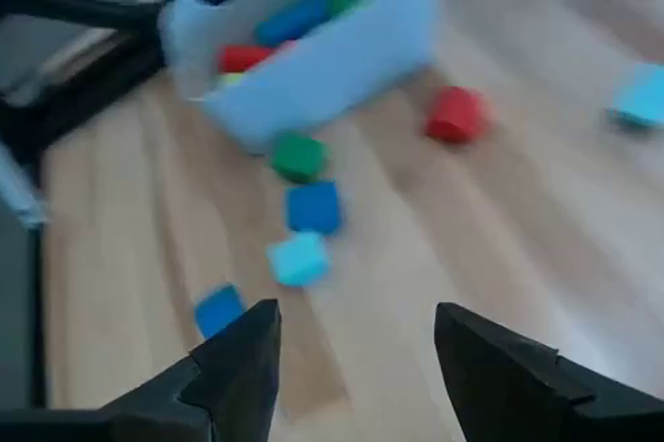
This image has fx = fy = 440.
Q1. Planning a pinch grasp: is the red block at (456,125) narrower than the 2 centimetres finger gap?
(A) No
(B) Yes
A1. A

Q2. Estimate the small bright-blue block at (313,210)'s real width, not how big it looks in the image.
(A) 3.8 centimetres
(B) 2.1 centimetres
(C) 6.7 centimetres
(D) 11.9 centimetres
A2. A

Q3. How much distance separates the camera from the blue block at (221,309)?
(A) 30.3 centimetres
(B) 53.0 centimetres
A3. A

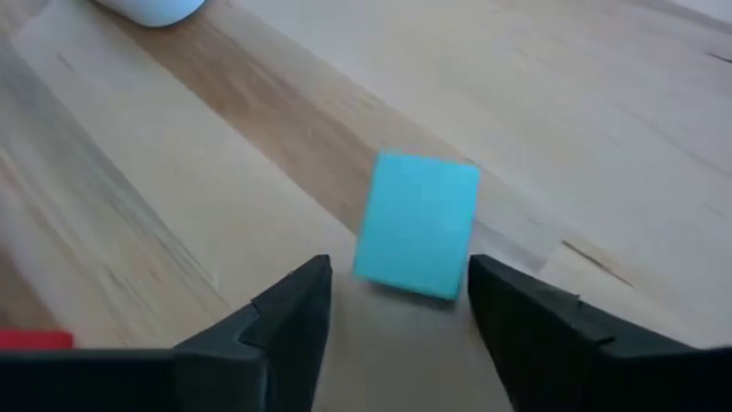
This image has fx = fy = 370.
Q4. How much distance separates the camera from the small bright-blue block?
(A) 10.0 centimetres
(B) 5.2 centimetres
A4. A

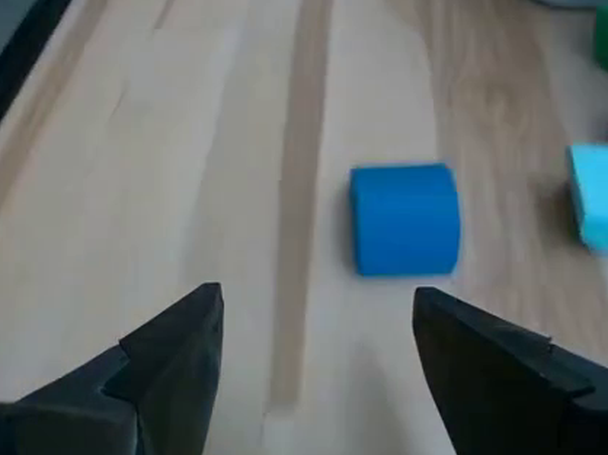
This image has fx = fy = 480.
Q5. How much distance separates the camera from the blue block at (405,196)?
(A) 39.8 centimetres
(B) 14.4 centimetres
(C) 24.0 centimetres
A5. B

